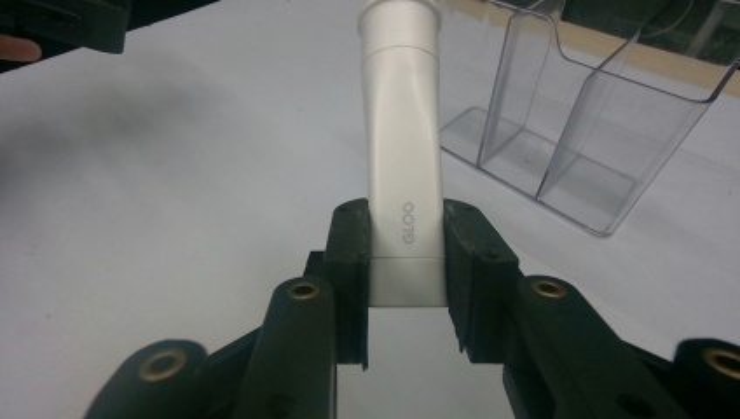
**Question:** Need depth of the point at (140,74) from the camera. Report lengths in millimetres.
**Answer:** 342 millimetres

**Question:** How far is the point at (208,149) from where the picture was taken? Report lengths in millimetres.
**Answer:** 267 millimetres

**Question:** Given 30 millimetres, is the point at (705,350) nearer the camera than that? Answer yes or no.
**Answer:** no

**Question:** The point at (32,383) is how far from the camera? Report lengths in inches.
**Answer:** 6.6 inches

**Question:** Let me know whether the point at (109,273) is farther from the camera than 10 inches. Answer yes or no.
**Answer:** no

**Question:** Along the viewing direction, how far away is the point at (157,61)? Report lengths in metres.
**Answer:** 0.355 metres

